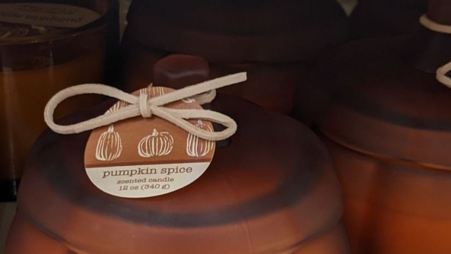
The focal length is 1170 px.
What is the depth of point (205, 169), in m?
0.367
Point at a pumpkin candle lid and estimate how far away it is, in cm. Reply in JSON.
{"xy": [195, 215], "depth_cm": 35.6}
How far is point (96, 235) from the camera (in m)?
0.356
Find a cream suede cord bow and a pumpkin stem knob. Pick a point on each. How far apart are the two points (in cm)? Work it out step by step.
Cream suede cord bow: at (152, 108), depth ≈ 37.4 cm
Pumpkin stem knob: at (180, 71), depth ≈ 38.2 cm
Gap across the image ≈ 1.5 cm
Depth gap = 38.2 - 37.4 = 0.8 cm
Total distance = sqrt(gap across the image^2 + depth gap^2) = sqrt(1.5^2 + 0.8^2) = 1.7 cm
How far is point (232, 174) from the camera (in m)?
0.369
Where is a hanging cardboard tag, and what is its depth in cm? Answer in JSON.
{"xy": [146, 153], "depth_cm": 37.1}
